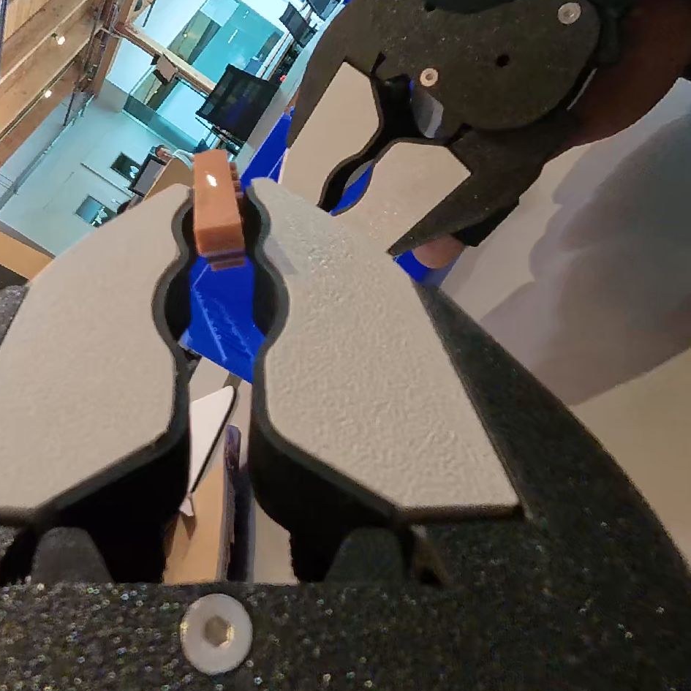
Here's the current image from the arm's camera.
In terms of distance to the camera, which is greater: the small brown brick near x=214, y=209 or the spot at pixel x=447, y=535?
The small brown brick near x=214, y=209.
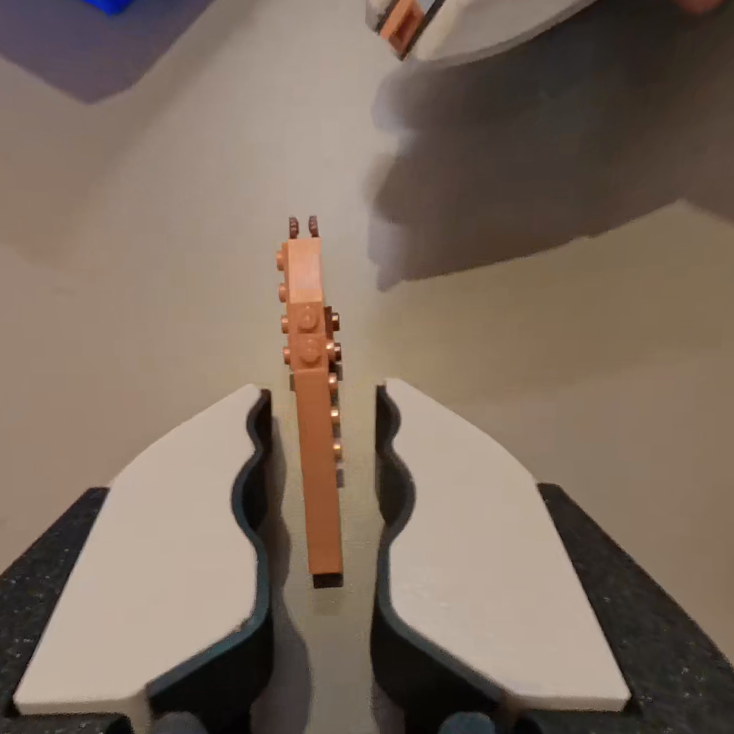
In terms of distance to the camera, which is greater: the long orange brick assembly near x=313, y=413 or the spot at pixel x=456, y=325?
The spot at pixel x=456, y=325.
